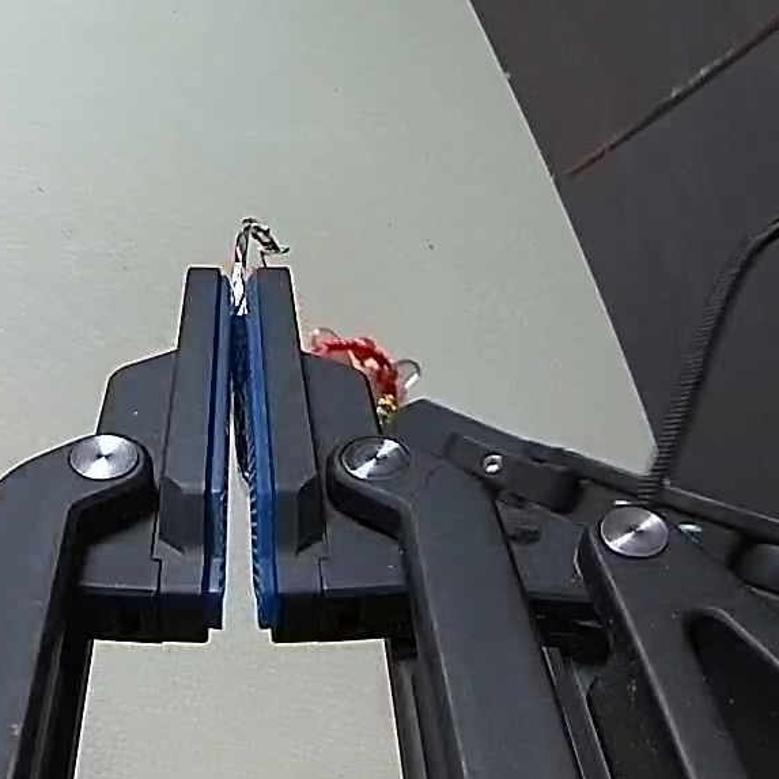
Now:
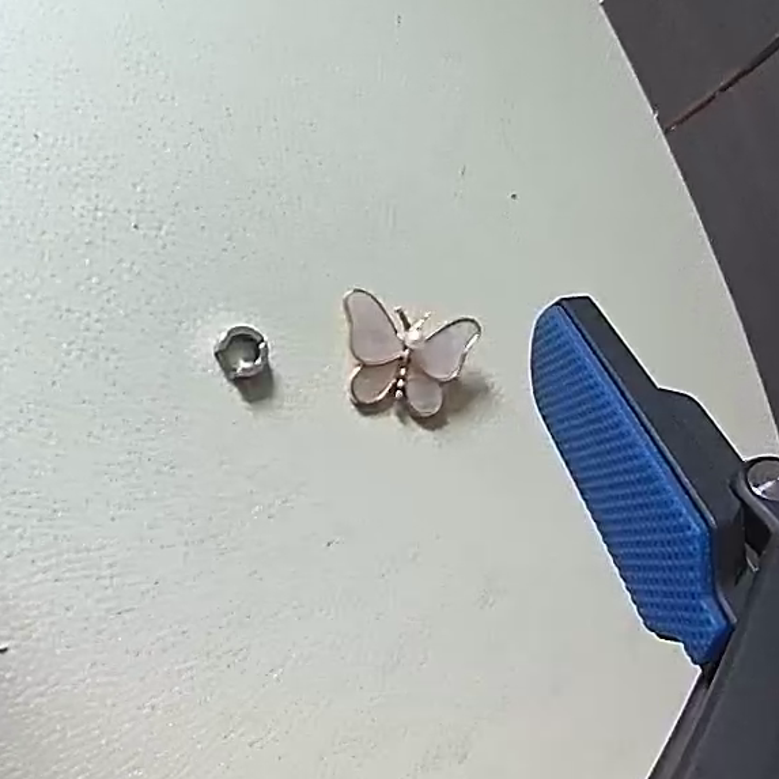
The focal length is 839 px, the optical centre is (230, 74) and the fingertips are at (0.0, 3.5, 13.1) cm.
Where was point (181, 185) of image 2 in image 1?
[161, 235]
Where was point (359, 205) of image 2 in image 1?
[306, 252]
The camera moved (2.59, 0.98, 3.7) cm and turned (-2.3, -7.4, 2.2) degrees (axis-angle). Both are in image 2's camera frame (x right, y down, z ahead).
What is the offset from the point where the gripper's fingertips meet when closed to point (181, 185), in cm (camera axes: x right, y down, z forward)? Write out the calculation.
Match in image 1: (161, 235)
Lens distortion: small
With the camera's turn undone = (161, 235) rotated by (2.3, 7.4, -2.2) degrees = (275, 200)
Parallax in x = 275 − 181 = 94 px
Pixels from centre = 275 − 230 = 45 px
Depth = (focal length × move right − pixels from centre × move ahead) ÷ parallax = (839 × 2.59 − 45 × 3.7) ÷ 94 = (2173.01 − 166.5) ÷ 94 = 2006.51 ÷ 94 = 21.3 cm
Right of the camera = (x − centre x) × depth ÷ focal length = (181 − 230) × 21.3 ÷ 839 = -1.2 cm
Down from the camera = (y − centre y) × depth ÷ focal length = (185 − 74) × 21.3 ÷ 839 = 2.8 cm
Offset = (right, down, depth) − fingertips = (-1.2, 2.8, 21.3) − (0.0, 3.5, 13.1) = (-1.2, -0.7, 8.2) cm
Between the fingers? no
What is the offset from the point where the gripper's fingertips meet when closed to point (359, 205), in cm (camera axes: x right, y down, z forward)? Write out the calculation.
Match in image 1: (306, 252)
Lens distortion: small
With the camera's turn undone = (306, 252) rotated by (2.3, 7.4, -2.2) degrees = (422, 215)
Parallax in x = 422 − 359 = 63 px
Pixels from centre = 422 − 230 = 192 px
Depth = (focal length × move right − pixels from centre × move ahead) ÷ parallax = (839 × 2.59 − 192 × 3.7) ÷ 63 = (2173.01 − 710.4) ÷ 63 = 1462.61 ÷ 63 = 23.2 cm
Right of the camera = (x − centre x) × depth ÷ focal length = (359 − 230) × 23.2 ÷ 839 = 3.6 cm
Down from the camera = (y − centre y) × depth ÷ focal length = (205 − 74) × 23.2 ÷ 839 = 3.6 cm
Offset = (right, down, depth) − fingertips = (3.6, 3.6, 23.2) − (0.0, 3.5, 13.1) = (3.6, 0.1, 10.1) cm
Between the fingers? no
